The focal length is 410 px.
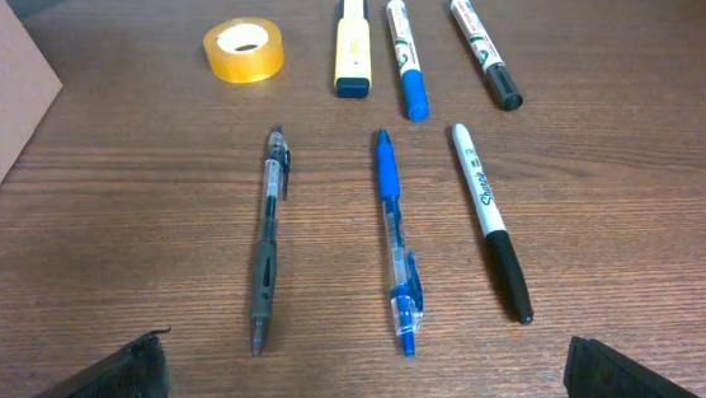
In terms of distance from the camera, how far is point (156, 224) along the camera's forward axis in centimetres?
23.4

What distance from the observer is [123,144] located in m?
0.268

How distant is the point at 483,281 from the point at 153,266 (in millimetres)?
174

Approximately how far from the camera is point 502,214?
24.3cm

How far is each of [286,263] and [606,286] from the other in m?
0.173

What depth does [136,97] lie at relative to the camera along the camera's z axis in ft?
0.963

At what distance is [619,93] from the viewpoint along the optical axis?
1.021ft

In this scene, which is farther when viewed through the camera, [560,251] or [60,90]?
[60,90]

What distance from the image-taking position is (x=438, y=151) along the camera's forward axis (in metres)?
0.270

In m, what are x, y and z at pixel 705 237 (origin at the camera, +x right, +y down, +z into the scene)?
(0.212, 0.023, 0.236)

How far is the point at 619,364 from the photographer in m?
0.075

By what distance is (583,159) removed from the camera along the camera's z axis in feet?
0.885

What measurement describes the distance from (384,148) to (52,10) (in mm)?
311

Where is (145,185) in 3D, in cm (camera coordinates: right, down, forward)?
(-12.3, -0.8, 24.9)

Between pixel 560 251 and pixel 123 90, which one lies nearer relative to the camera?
pixel 560 251

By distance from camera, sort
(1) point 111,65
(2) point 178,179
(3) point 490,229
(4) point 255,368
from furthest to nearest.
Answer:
(1) point 111,65 > (2) point 178,179 > (3) point 490,229 > (4) point 255,368

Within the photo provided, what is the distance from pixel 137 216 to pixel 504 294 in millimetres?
206

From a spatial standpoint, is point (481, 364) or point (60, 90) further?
point (60, 90)

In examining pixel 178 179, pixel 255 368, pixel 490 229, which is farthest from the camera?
pixel 178 179

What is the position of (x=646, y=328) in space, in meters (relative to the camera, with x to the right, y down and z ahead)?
(0.151, 0.067, 0.202)

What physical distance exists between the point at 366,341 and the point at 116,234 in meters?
0.148

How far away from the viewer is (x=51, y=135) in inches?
10.65

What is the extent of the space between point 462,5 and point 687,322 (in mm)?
283
